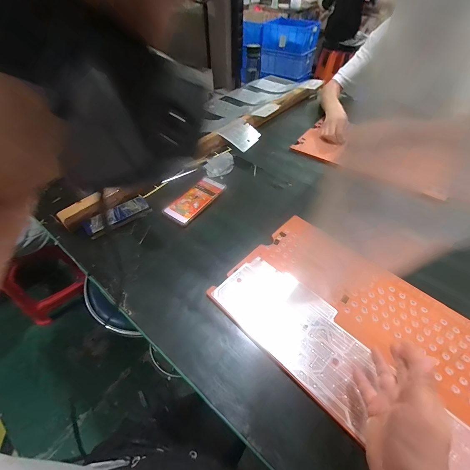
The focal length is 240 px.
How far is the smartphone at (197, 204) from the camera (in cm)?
61.9
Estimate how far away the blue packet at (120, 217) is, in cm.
58.5
